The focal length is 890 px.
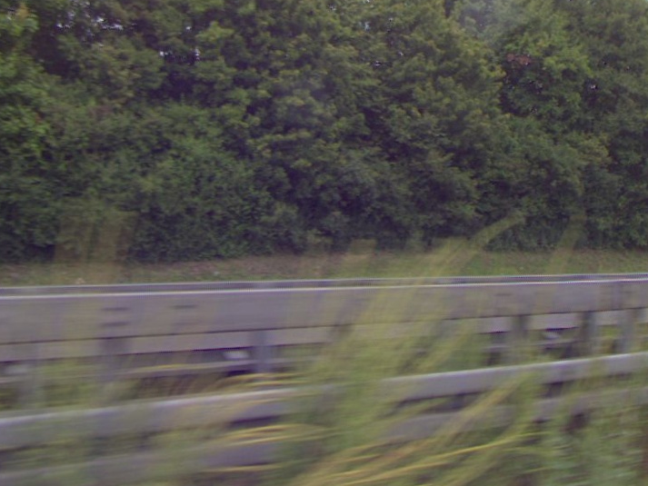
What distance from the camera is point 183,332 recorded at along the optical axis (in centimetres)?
330

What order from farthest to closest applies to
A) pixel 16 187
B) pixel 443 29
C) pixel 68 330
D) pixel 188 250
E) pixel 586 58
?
pixel 586 58 → pixel 443 29 → pixel 188 250 → pixel 16 187 → pixel 68 330

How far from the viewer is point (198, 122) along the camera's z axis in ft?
95.6

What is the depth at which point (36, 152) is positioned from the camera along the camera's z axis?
84.8 feet

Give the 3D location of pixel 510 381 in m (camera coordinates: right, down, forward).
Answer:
(0.85, 0.61, 4.21)

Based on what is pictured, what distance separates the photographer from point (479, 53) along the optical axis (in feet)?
118

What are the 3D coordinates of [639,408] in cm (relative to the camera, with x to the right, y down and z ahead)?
(162, 82, 480)

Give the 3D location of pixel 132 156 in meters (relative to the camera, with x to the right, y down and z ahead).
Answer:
(-6.06, -2.61, 27.74)

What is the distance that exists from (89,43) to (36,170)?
14.0 feet

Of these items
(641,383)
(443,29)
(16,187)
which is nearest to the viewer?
(641,383)

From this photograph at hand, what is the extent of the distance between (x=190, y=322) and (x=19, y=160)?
23562mm

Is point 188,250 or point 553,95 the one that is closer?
point 188,250

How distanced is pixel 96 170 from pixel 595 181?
897 inches

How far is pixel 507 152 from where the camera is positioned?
121ft

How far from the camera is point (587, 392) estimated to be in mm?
5071

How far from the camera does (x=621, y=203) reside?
41459mm

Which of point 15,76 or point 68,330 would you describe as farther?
point 15,76

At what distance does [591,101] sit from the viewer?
4181cm

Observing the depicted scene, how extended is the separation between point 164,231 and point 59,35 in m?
6.82

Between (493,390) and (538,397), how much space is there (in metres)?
0.80

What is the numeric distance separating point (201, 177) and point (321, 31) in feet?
22.4

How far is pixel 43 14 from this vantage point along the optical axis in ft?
90.1

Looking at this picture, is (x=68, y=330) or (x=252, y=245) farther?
(x=252, y=245)
